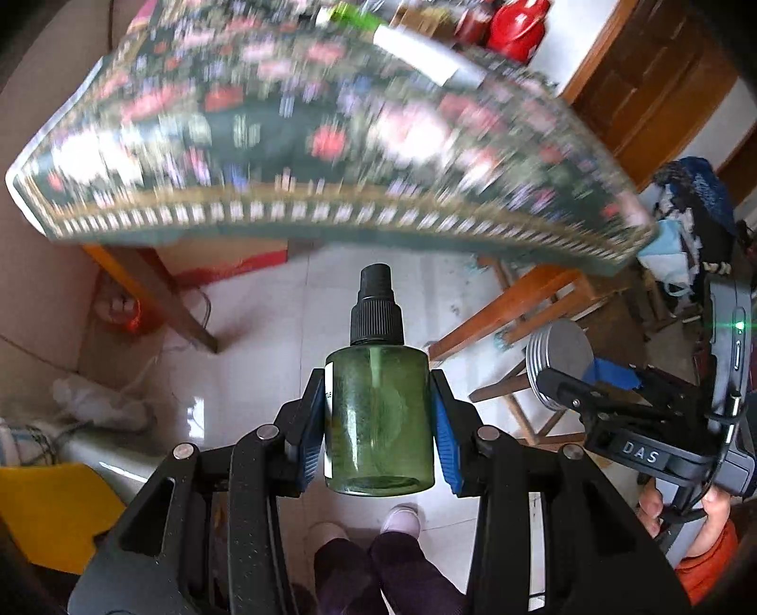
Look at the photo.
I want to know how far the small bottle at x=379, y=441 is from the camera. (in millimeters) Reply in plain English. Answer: By my estimate, the small bottle at x=379, y=441 is 86 millimetres from the camera.
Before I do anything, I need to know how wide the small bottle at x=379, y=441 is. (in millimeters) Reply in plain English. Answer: From the image, the width of the small bottle at x=379, y=441 is estimated at 38 millimetres.
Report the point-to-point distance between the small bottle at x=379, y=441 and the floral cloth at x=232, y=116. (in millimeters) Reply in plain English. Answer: The Euclidean distance from the small bottle at x=379, y=441 to the floral cloth at x=232, y=116 measures 194 millimetres.
